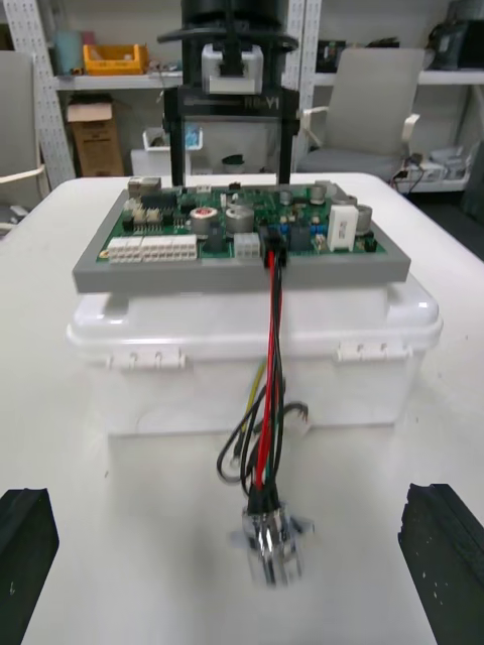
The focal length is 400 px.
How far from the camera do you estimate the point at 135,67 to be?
217.5cm

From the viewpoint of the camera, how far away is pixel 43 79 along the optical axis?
2.146 metres

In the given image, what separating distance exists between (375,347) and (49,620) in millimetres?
238

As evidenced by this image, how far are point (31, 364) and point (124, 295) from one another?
19.1 centimetres

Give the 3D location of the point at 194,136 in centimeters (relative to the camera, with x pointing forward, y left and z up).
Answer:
(248.0, 28.0, 116.3)

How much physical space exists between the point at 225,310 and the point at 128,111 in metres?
2.734

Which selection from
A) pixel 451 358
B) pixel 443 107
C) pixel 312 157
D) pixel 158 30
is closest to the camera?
pixel 451 358

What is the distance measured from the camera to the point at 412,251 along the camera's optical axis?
59.2 centimetres

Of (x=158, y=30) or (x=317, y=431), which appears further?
(x=158, y=30)

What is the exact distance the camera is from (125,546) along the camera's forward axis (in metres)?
0.238

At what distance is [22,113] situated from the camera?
113.9 centimetres

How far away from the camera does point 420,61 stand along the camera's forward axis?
6.554 feet

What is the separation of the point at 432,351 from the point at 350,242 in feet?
0.728

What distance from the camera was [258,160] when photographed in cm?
288.7

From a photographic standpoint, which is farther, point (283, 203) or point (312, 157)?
point (312, 157)

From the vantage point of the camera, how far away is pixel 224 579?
0.731 feet

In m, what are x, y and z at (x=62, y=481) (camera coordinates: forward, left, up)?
(0.274, 0.123, -0.112)

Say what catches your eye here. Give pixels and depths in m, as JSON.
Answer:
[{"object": "socket", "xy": [269, 539], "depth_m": 0.192}, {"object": "board", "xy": [242, 226], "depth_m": 0.247}]
